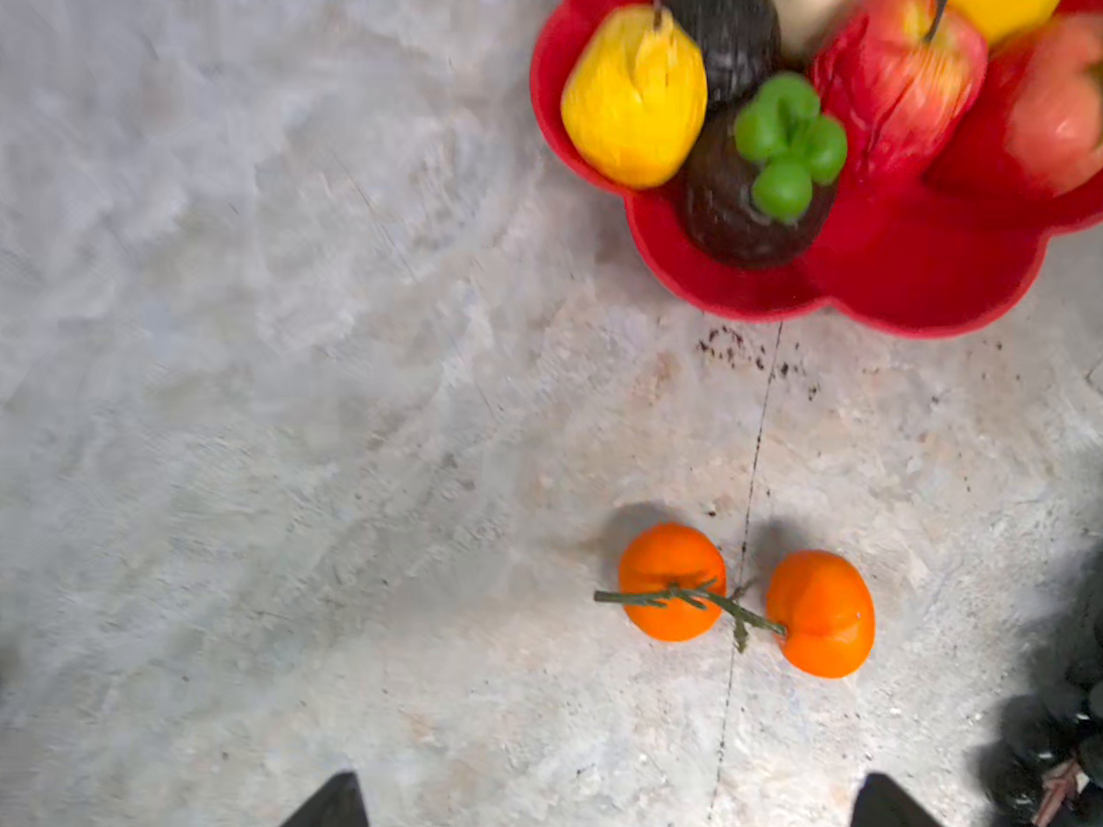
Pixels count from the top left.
<question>Is the lemon seen at column 632, row 97 more than 0.09 meters wide, edge to edge? (Y/N)</question>
<answer>N.</answer>
<question>In the real world, how wide is the orange-red fruit seen at column 820, row 604?</question>
<answer>~0.032 meters.</answer>
<question>What's the spatial distance between the fruit bowl seen at column 925, row 261 and the lemon seen at column 632, row 97?</question>
<answer>~0.138 meters.</answer>
<question>For this photo, is the orange-red fruit seen at column 820, row 604 or the fruit bowl seen at column 925, row 261 closer to the camera?</question>
<answer>The orange-red fruit.</answer>
<question>need distance the orange-red fruit seen at column 820, row 604 to the reddish fruit seen at column 901, row 67</question>
<answer>~0.184 meters.</answer>
